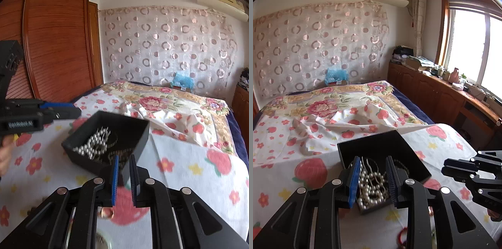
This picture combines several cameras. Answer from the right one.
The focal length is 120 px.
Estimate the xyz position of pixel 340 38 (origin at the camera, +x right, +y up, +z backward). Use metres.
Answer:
(-0.543, 1.338, -1.385)

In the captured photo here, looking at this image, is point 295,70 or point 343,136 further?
point 295,70

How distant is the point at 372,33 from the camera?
1.509 m

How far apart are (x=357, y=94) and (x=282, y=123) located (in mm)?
748

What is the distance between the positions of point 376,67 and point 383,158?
2003 mm

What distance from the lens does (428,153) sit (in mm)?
282

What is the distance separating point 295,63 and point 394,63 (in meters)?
1.652

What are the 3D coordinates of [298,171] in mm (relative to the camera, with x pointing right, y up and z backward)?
(-167, -98, -195)

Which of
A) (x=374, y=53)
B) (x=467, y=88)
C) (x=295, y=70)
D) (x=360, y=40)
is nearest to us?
(x=467, y=88)

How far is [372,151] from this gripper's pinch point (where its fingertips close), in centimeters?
11.3

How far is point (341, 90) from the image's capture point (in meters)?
1.157

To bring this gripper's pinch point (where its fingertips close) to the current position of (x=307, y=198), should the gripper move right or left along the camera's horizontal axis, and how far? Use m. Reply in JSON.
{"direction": "left", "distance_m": 0.042}

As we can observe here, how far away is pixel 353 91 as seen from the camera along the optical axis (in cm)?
118.0

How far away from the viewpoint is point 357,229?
0.131 meters

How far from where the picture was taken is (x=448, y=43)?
132.2 cm

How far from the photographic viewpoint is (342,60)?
5.407ft

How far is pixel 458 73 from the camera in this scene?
114.4cm

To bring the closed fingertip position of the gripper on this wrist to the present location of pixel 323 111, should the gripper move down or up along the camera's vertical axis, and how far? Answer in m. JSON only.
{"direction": "up", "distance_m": 0.144}

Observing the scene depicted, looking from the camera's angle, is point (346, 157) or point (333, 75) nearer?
point (346, 157)

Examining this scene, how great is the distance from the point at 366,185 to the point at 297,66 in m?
1.921

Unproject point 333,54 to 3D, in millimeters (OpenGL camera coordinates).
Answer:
(-668, 1102, -1524)

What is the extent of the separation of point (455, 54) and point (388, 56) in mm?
1205

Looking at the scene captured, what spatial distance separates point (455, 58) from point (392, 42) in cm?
112.3

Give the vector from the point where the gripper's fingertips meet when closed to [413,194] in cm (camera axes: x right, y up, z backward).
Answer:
(2.8, -0.4, 6.5)

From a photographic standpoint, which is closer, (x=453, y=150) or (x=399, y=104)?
(x=453, y=150)

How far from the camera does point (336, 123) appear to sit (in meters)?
0.716

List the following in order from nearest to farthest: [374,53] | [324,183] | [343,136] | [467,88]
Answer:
[324,183] → [343,136] → [467,88] → [374,53]
